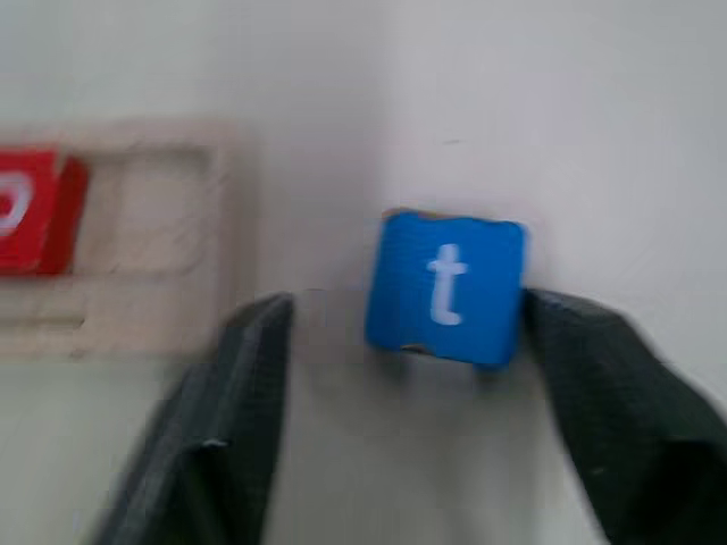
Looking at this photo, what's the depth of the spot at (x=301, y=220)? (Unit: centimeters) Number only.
11.1
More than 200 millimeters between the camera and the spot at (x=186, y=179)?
nope
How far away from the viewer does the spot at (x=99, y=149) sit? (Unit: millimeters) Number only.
111
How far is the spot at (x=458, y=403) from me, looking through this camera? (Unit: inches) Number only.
4.0
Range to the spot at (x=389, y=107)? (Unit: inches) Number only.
4.7
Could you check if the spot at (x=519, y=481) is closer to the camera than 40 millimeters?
nope
